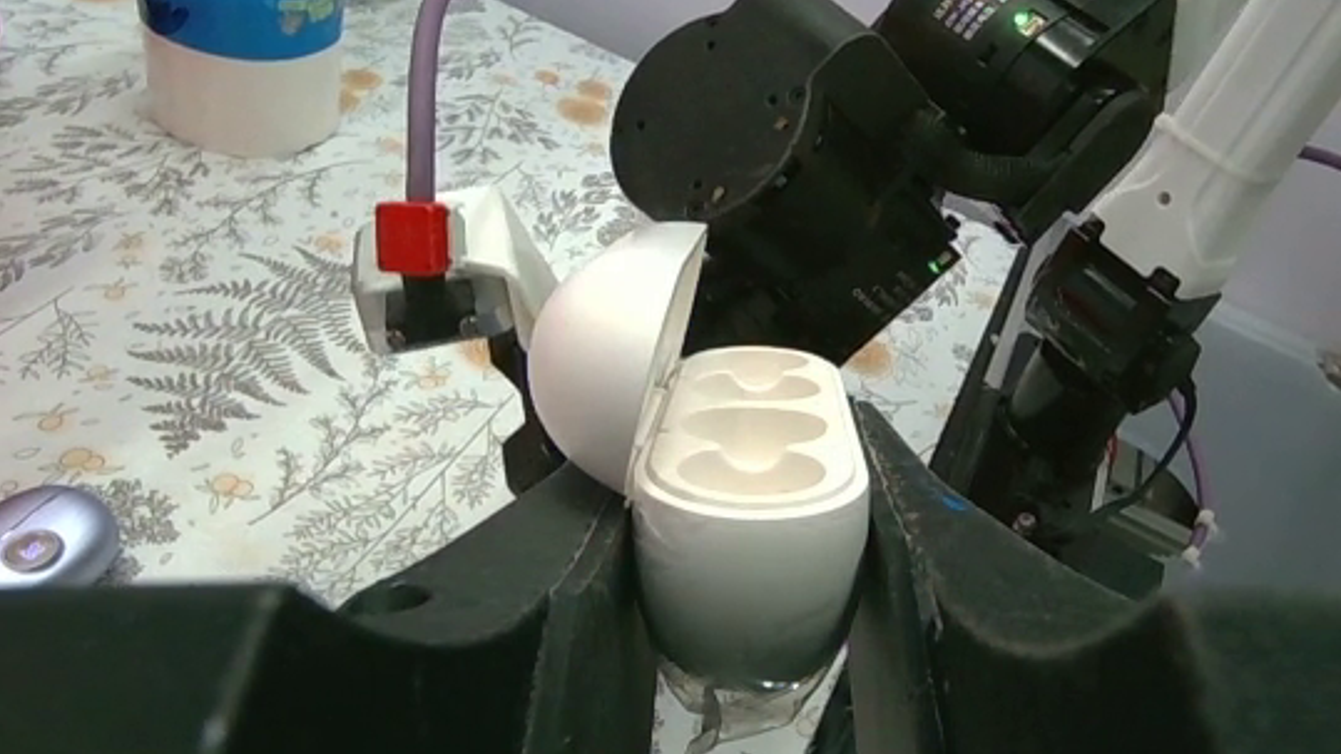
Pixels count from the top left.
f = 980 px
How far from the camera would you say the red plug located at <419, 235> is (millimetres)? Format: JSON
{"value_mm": 255}
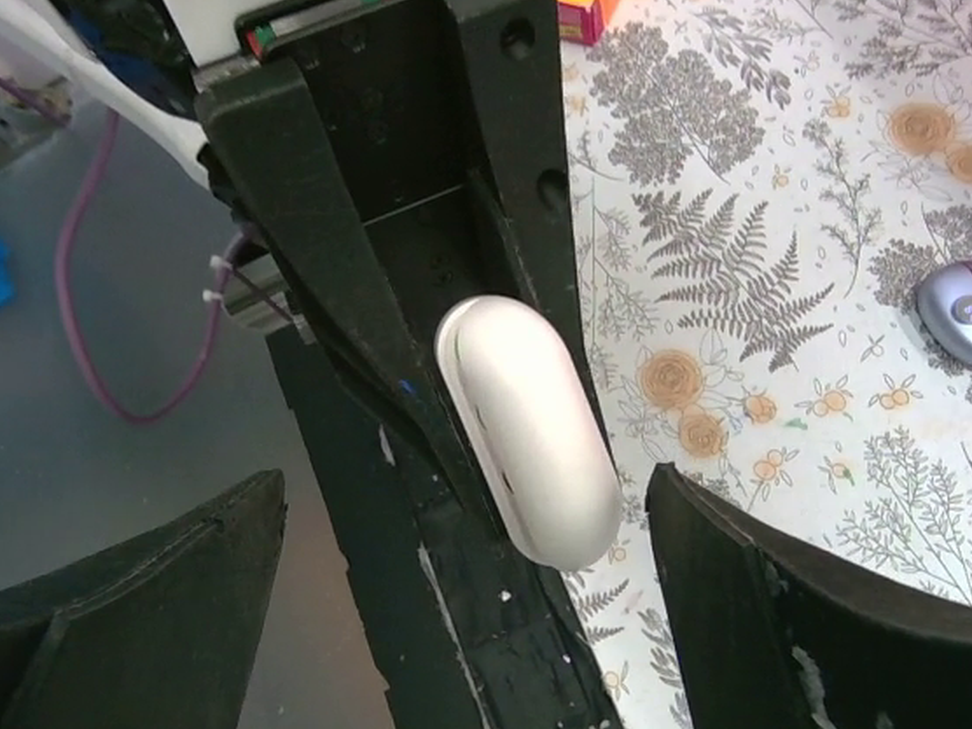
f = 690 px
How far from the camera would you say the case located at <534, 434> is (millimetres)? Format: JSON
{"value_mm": 146}
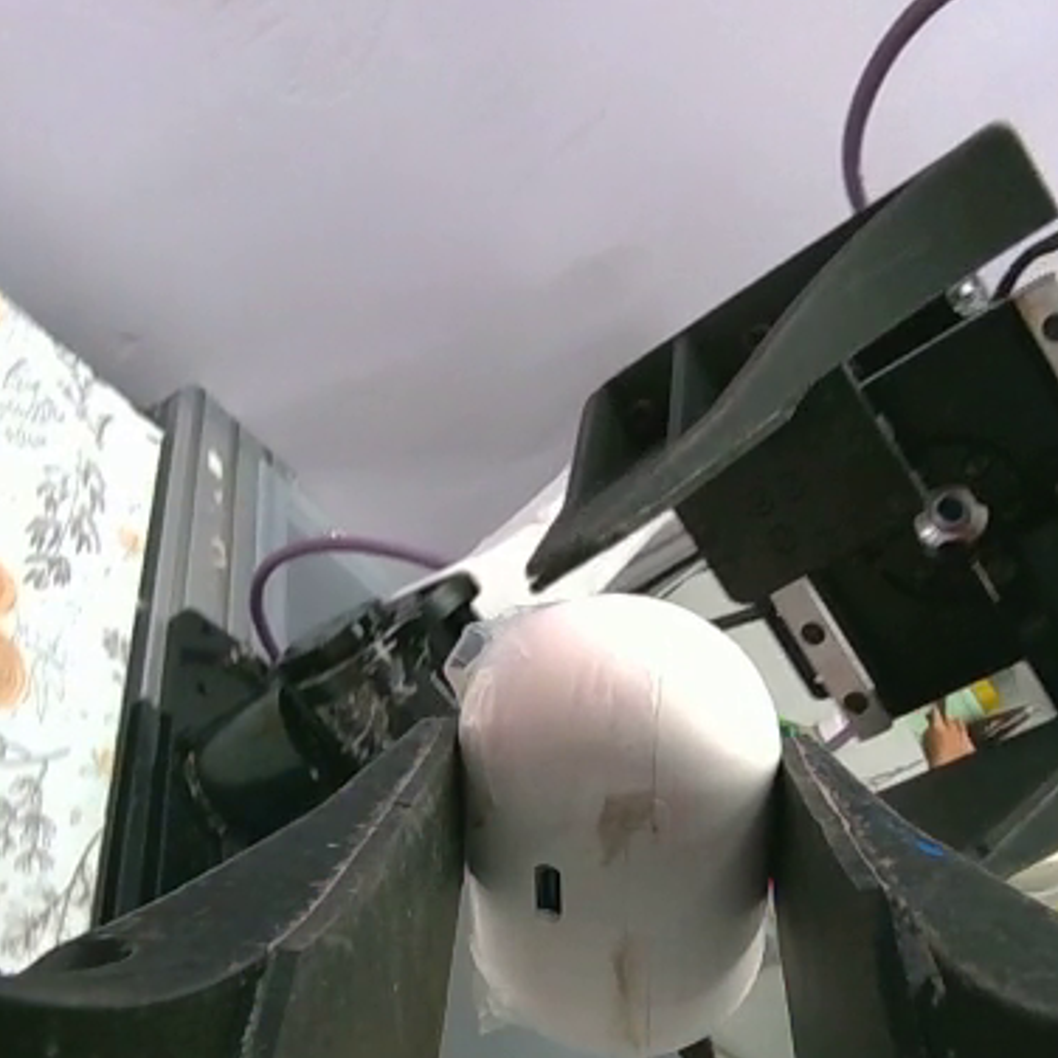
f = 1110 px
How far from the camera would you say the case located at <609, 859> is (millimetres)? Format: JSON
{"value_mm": 125}
